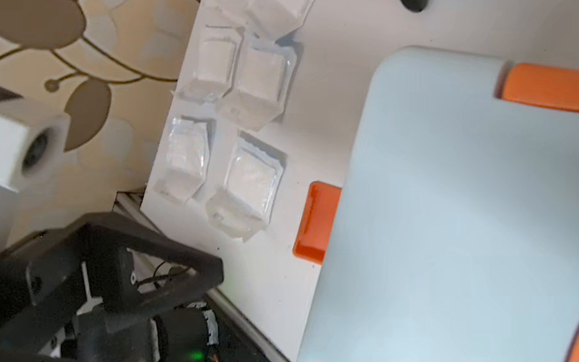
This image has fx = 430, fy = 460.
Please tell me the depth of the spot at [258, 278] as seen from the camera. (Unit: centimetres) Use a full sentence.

The spot at [258, 278] has a depth from the camera of 48.9 centimeters.

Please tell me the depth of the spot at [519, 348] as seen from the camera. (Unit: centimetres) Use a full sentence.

The spot at [519, 348] has a depth from the camera of 15.6 centimeters.

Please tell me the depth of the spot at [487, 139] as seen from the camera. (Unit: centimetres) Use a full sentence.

The spot at [487, 139] has a depth from the camera of 16.9 centimeters.

